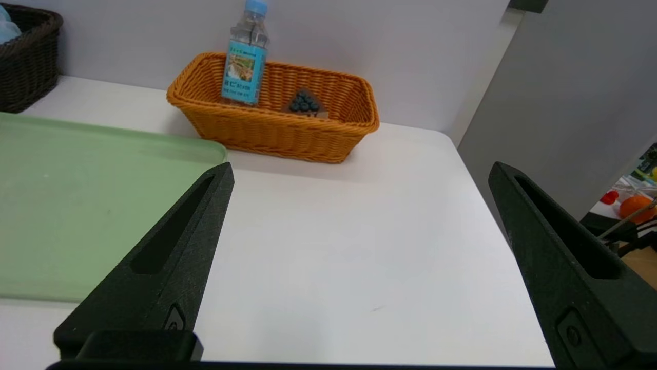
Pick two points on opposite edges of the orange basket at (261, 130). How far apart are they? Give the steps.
Real size ≈ 28.7 cm
Opposite edges: (167, 91), (378, 125)
Apparent size = √((378 − 167)² + (125 − 91)²) = 214 px
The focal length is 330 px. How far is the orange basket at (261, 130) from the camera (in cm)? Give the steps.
Depth = focal length × real size / apparent size = 330 × 28.7 / 214 = 44.3 cm
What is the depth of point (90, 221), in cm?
36.1
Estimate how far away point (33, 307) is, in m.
0.287
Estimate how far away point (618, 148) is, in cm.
74.0
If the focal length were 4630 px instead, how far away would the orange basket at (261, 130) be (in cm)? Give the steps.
Depth = focal length × real size / apparent size = 4630 × 28.7 / 214 = 620.9 cm
